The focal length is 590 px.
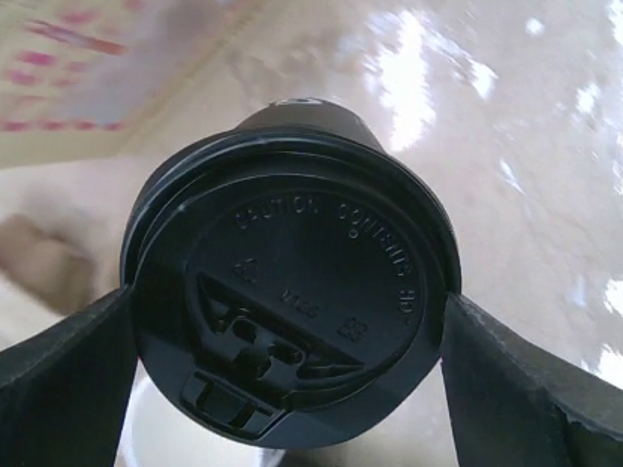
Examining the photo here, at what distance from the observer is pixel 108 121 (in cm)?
41.2

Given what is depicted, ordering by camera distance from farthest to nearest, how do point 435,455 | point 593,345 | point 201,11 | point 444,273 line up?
point 435,455, point 593,345, point 201,11, point 444,273

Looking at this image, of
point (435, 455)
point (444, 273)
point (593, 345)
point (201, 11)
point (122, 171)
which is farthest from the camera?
point (122, 171)

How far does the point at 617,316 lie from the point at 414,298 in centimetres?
30.6

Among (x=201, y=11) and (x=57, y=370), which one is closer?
(x=57, y=370)

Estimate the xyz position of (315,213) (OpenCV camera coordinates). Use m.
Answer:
(0.001, -0.005, 0.137)

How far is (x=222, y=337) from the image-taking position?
0.493ft

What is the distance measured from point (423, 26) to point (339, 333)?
32.0cm

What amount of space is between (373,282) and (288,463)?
0.336m

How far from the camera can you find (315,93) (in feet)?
1.432

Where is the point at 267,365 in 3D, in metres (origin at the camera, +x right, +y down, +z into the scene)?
(-0.011, 0.034, 0.153)

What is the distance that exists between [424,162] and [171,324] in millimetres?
302

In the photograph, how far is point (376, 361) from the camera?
0.499 ft

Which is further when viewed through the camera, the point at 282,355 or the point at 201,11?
the point at 201,11

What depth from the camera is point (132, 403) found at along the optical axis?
33.7cm

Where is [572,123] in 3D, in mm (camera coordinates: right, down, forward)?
(176, -74, 386)

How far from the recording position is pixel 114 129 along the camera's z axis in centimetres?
43.3

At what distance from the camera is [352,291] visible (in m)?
0.145

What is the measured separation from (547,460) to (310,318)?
0.250 feet

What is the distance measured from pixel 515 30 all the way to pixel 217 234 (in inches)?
12.99

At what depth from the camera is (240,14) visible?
16.31 inches

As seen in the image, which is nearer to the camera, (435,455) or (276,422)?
(276,422)

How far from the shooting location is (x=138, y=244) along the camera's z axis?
5.63 inches
